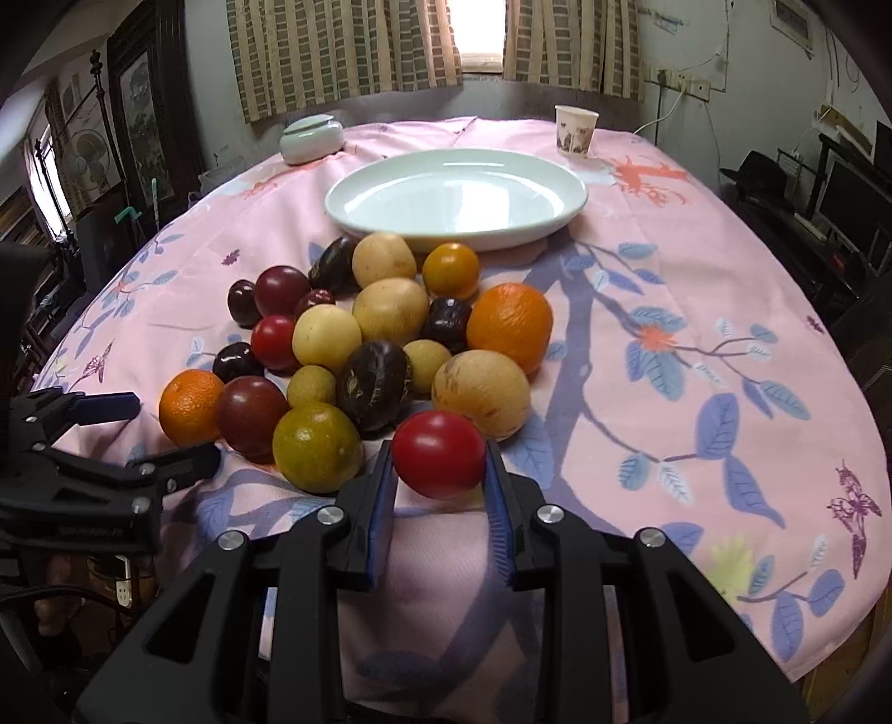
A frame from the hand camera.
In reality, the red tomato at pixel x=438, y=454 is 3.0 cm wide.
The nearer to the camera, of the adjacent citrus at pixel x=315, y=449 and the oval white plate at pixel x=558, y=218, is the adjacent citrus.
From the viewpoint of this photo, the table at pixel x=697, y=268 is 22.3 cm away.
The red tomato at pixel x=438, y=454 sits 10.0 cm from the camera.
